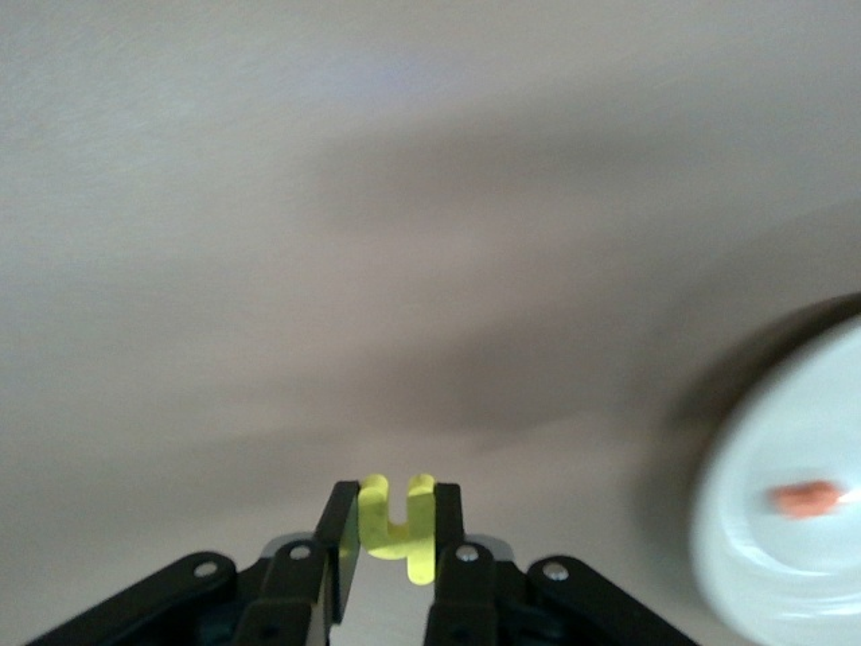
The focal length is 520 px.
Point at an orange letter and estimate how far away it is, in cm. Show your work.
Location: (806, 499)
Edges: (804, 482), (810, 518)
Apparent span = √((810 - 804)² + (518 - 482)²) = 36 px
Physical span ≈ 1.7 cm
Depth = focal length × physical span / apparent span = 520 × 1.7 / 36 = 24.6 cm
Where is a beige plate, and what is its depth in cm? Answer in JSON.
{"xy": [766, 578], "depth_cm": 26.1}
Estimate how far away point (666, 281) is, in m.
0.212
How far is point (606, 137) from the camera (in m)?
0.191
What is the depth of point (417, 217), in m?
0.197
